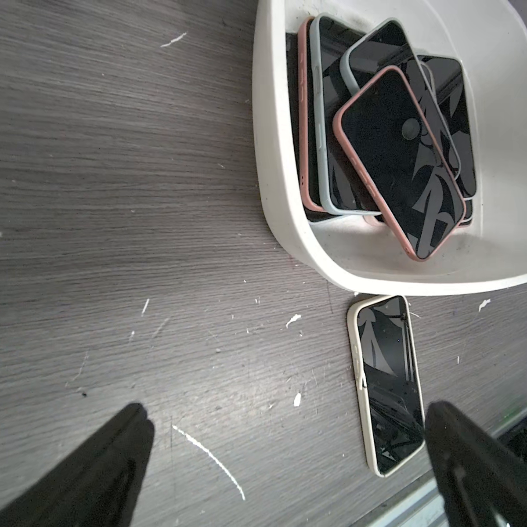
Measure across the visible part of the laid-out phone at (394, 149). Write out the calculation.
Actual size ≈ 14.4 cm
Edge pixels: (360, 89), (445, 239)
Size in the image = √((445 − 360)² + (239 − 89)²) = 172 px
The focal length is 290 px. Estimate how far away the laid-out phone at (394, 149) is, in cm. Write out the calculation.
Distance from the camera = focal length × actual size / size in the image = 290 × 14.4 / 172 = 24.3 cm
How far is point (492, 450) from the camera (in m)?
0.07
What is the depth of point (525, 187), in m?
0.34
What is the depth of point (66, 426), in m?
0.16
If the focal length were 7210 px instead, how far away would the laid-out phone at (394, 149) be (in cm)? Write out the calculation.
Distance from the camera = focal length × actual size / size in the image = 7210 × 14.4 / 172 = 603.6 cm
